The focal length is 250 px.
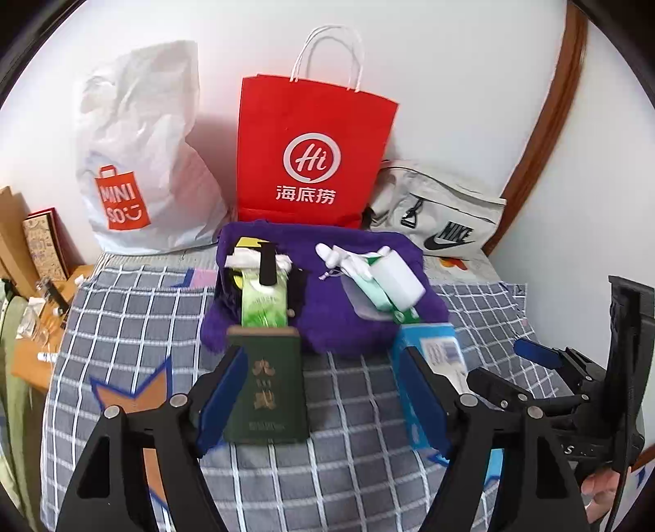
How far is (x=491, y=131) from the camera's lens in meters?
0.433

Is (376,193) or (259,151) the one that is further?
(376,193)

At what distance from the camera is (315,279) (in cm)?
38.5

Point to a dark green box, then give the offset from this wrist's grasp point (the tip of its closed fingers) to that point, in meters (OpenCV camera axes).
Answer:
(268, 389), offset (-0.050, 0.062, 0.083)

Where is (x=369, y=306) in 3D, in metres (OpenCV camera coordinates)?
(0.066, 0.032, 0.357)

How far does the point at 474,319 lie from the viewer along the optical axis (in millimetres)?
421

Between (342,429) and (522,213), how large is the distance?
74.8 centimetres

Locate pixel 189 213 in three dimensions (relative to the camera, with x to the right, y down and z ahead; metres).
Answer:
(-0.194, -0.103, 0.319)

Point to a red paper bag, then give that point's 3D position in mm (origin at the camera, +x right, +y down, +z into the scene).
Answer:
(315, 152), at (-11, -196, 336)

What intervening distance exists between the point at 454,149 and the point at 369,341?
1.610 ft

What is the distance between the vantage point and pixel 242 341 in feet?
0.790

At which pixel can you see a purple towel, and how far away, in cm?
(328, 319), 33.6 cm

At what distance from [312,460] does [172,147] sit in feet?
1.282

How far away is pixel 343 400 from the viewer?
0.280 m

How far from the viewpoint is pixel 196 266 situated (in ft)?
1.185

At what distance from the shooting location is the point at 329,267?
370mm

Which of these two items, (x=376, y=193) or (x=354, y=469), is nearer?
(x=354, y=469)

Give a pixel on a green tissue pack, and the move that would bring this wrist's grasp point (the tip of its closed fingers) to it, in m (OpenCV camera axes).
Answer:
(264, 305), offset (-0.070, -0.009, 0.165)

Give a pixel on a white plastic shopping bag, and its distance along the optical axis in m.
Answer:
(139,164), 0.215 m

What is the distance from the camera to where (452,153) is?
480 millimetres

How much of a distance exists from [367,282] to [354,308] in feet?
0.157
